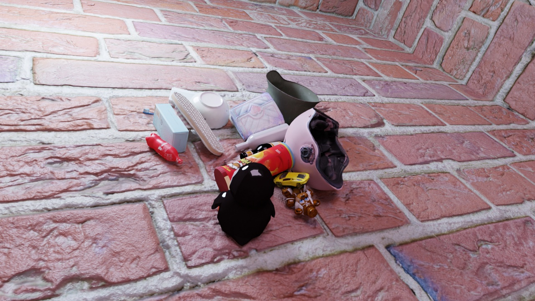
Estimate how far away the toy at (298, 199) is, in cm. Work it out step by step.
Opposite edges: (285, 201), (320, 201)
Physical size ≈ 9.6 cm
Size in pixels = 320 − 285 = 35 px
Focal length ≈ 380 px
Distance from the camera = focal length × physical size / size in pixels = 380 × 9.6 / 35 = 104.2 cm
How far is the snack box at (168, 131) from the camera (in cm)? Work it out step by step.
Opposite edges: (155, 105), (186, 148)
Physical size ≈ 16.2 cm
Size in pixels = √((186 − 155)² + (148 − 105)²) = 53 px
Distance from the camera = focal length × physical size / size in pixels = 380 × 16.2 / 53 = 116.2 cm
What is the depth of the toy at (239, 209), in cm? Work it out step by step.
Opposite edges: (270, 171), (223, 231)
Physical size ≈ 18.0 cm
Size in pixels = √((270 − 223)² + (231 − 171)²) = 76 px
Distance from the camera = focal length × physical size / size in pixels = 380 × 18.0 / 76 = 90.0 cm
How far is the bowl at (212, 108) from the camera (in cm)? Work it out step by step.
Opposite edges: (201, 92), (225, 124)
Physical size ≈ 14.0 cm
Size in pixels = √((225 − 201)² + (124 − 92)²) = 40 px
Distance from the camera = focal length × physical size / size in pixels = 380 × 14.0 / 40 = 133.0 cm
